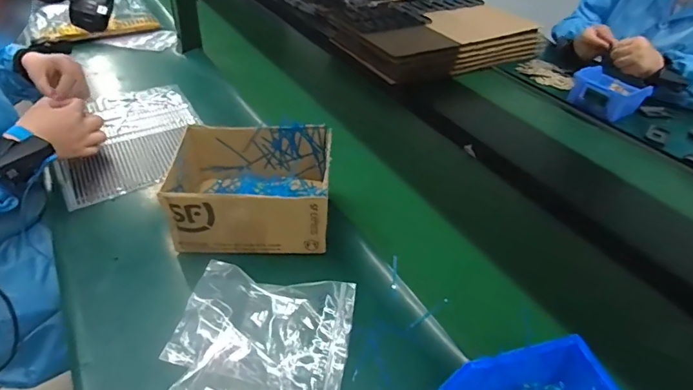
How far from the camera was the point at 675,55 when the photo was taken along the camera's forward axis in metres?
0.99

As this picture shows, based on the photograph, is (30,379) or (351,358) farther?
(30,379)

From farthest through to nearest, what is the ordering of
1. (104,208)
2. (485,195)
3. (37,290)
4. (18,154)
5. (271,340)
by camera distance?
1. (485,195)
2. (37,290)
3. (104,208)
4. (18,154)
5. (271,340)

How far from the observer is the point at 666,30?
1.10 metres

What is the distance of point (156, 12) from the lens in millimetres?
1257

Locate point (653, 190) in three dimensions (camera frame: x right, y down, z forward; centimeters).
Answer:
(62.2, -1.0, 89.1)

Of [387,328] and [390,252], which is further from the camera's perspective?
[390,252]

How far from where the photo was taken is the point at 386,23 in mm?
1124

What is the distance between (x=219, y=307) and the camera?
494 millimetres

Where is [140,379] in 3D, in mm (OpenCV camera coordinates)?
(-207, 186, 443)

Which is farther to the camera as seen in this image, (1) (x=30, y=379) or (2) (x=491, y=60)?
(2) (x=491, y=60)

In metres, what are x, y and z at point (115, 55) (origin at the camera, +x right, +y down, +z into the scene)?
(-0.556, -0.336, 1.057)

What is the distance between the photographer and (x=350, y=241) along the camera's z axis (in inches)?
23.18

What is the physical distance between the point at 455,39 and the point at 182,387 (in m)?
0.96

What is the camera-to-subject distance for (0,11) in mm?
570

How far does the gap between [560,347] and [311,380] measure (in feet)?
0.80

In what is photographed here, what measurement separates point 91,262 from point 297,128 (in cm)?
31.1

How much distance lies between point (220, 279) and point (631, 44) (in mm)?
1002

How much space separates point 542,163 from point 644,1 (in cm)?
52.8

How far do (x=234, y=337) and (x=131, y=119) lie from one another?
0.53 meters

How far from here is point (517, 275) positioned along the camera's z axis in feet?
3.16

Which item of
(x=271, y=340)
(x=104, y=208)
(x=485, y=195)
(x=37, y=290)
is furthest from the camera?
(x=485, y=195)

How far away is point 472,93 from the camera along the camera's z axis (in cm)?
114.0
